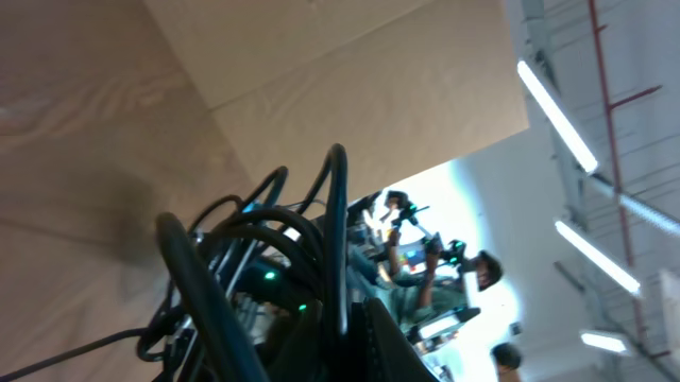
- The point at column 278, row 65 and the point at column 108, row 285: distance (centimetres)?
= 64.1
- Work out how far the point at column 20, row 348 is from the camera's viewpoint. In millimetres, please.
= 323
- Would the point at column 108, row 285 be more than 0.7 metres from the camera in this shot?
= No.
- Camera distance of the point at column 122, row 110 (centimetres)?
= 58.8
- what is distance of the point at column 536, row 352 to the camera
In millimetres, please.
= 4496
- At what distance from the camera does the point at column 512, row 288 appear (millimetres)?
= 4168
